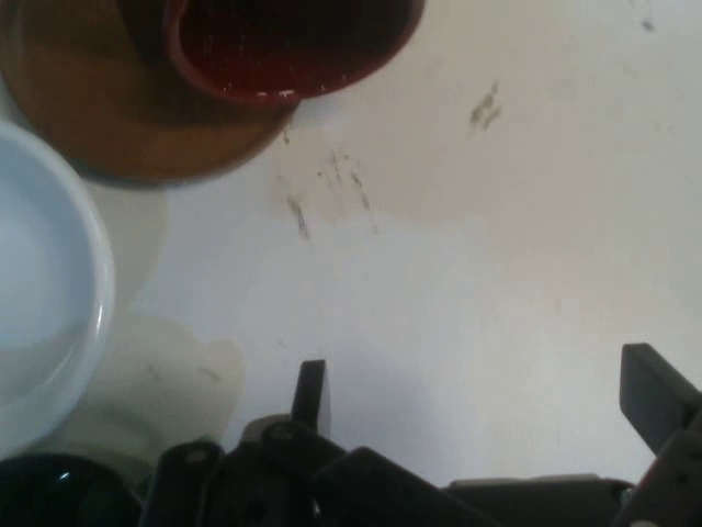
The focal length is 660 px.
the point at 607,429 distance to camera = 32 centimeters
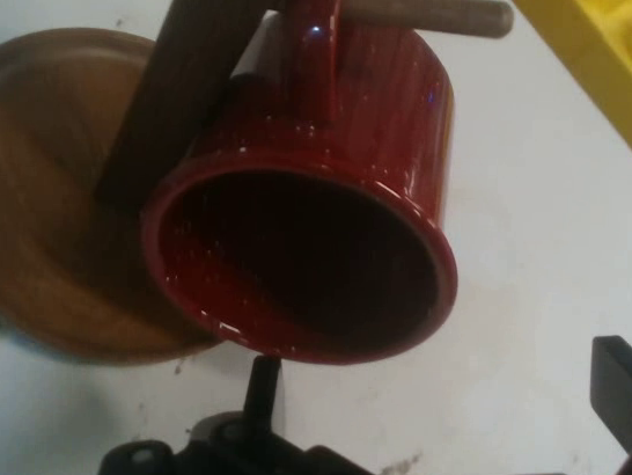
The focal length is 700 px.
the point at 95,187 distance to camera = 28 centimeters
